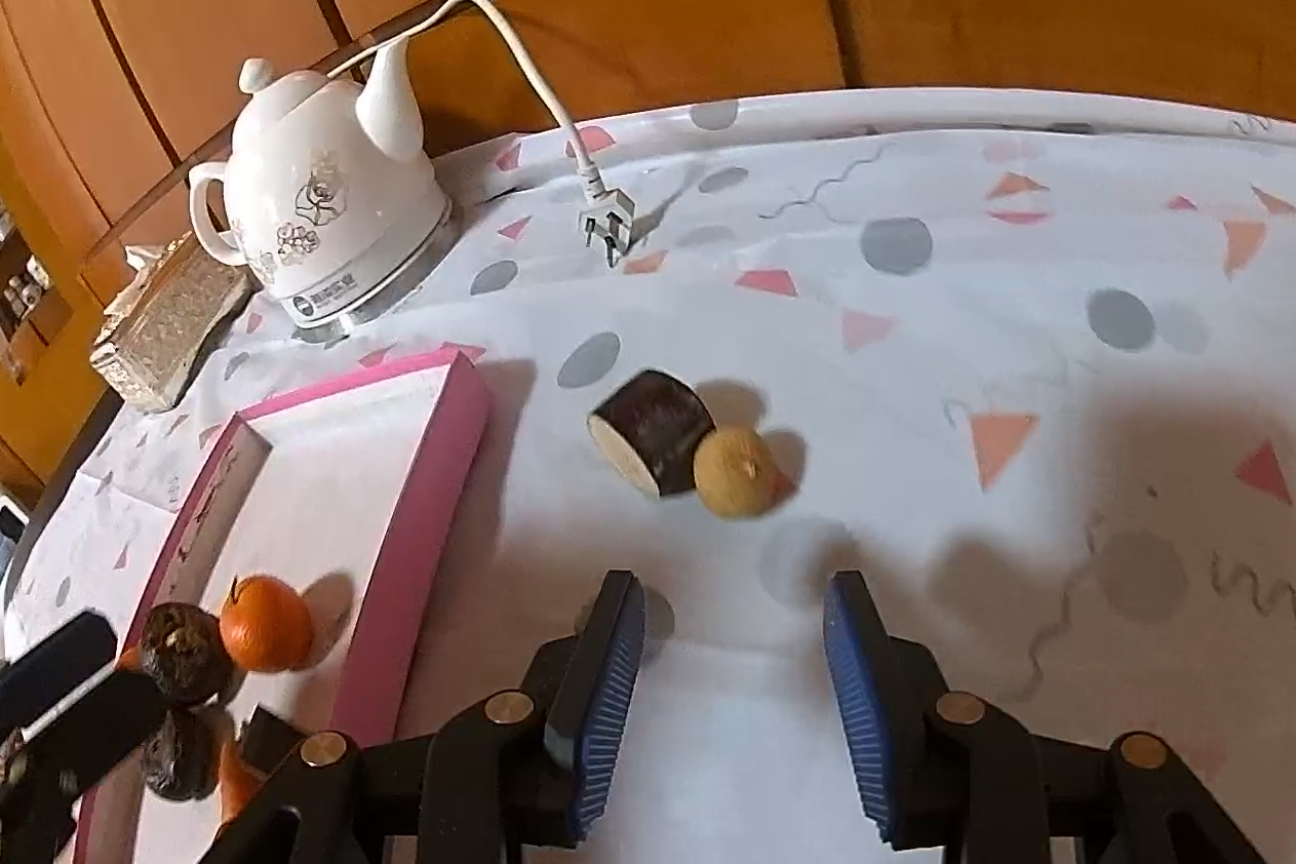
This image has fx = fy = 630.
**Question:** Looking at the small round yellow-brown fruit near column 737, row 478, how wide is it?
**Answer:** approx. 2.6cm

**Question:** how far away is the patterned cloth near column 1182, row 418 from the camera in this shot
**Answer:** approx. 18.6cm

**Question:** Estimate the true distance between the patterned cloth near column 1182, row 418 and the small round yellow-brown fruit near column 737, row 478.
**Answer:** approx. 16.2cm

